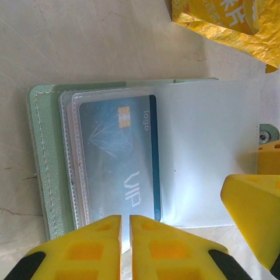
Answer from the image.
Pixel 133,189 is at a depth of 13.3 cm.
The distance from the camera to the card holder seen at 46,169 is 9.8 cm.
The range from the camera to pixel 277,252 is 9.4 cm.
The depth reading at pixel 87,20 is 11.4 cm.
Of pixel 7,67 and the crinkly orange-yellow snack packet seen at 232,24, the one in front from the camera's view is pixel 7,67.
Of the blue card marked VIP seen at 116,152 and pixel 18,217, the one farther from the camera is the blue card marked VIP seen at 116,152.
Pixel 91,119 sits 10.8 cm from the camera.
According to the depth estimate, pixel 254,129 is 13.7 cm from the camera.
